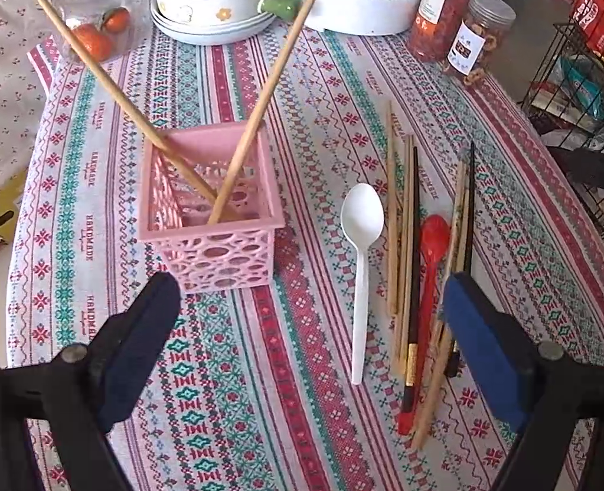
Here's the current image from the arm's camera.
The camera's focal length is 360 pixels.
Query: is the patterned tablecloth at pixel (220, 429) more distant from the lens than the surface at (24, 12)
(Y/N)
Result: N
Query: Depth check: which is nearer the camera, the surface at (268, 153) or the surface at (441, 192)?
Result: the surface at (268, 153)
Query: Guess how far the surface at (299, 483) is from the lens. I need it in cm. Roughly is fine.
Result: 21 centimetres
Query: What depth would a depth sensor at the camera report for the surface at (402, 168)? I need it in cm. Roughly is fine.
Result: 33 centimetres
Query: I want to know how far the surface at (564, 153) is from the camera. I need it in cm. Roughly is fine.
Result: 48 centimetres
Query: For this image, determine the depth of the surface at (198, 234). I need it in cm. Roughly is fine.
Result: 18 centimetres
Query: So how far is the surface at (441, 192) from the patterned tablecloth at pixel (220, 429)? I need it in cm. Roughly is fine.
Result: 28 centimetres
